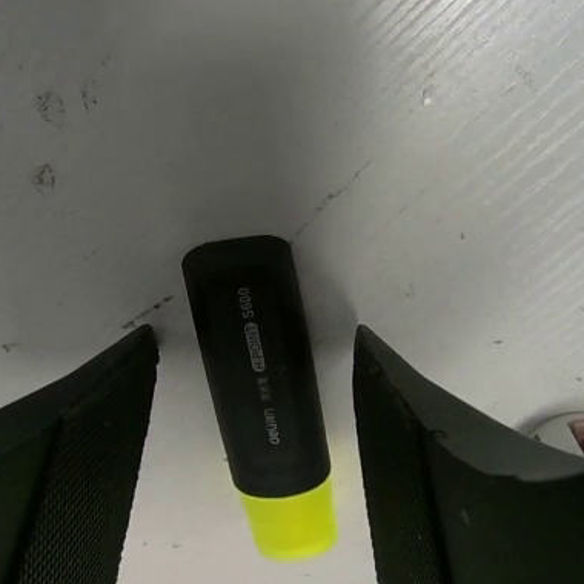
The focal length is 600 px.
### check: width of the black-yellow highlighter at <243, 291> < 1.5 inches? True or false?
true

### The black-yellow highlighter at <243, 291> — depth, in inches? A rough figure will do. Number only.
5

